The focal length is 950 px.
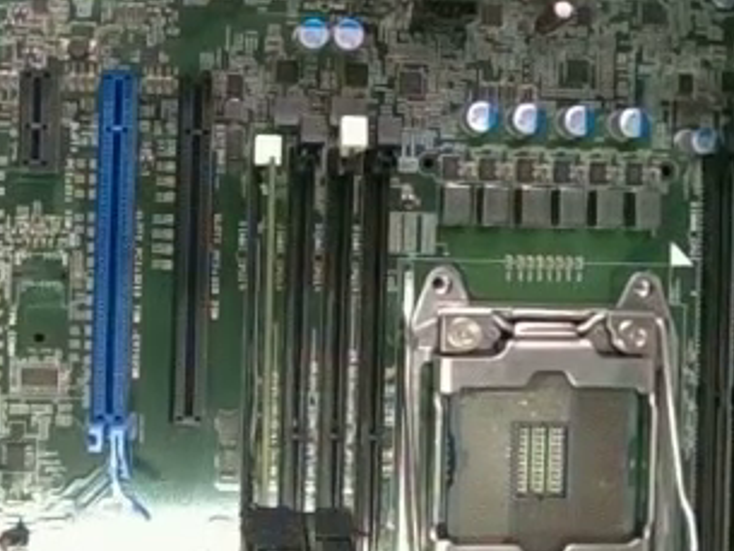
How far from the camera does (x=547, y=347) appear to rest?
10.27 inches

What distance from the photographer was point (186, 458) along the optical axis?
254 mm

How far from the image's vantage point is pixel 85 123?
9.56 inches

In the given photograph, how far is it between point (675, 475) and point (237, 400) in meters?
0.120

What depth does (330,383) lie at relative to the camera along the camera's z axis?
25.7 cm

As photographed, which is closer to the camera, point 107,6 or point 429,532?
point 107,6

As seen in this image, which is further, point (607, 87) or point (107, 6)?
point (607, 87)

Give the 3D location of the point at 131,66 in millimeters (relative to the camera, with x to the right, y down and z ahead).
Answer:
(-63, -56, 244)

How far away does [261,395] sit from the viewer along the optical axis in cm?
25.5

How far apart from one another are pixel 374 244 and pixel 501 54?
0.206 ft

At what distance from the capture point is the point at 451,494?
26.4cm

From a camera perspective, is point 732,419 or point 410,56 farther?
point 732,419

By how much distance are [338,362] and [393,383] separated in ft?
0.053

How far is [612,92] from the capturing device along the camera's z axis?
0.266 m

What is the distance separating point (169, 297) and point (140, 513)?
58 mm

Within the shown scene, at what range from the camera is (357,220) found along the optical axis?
0.255 metres

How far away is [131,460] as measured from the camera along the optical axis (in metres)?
0.251

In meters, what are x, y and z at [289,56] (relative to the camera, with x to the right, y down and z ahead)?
(-0.021, -0.059, 0.250)

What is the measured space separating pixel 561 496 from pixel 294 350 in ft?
0.271

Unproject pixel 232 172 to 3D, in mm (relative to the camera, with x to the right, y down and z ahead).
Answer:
(-36, -28, 250)
